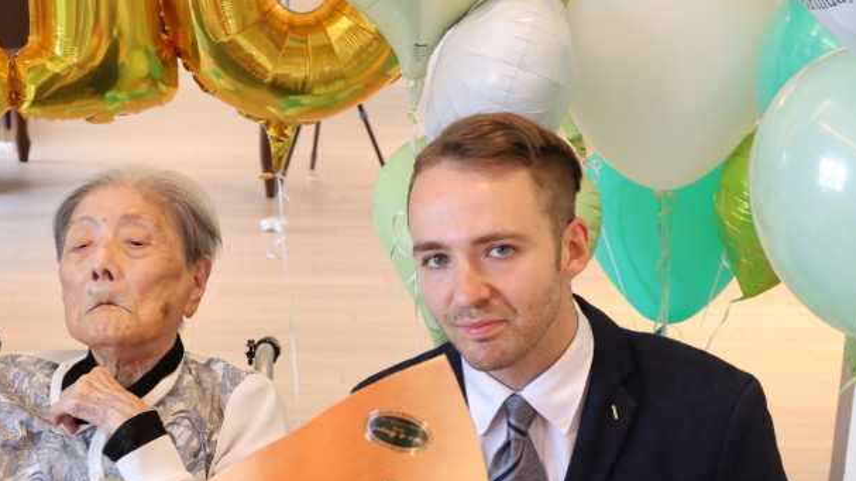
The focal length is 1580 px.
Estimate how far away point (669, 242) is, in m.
2.217
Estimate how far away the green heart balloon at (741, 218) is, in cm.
213.1
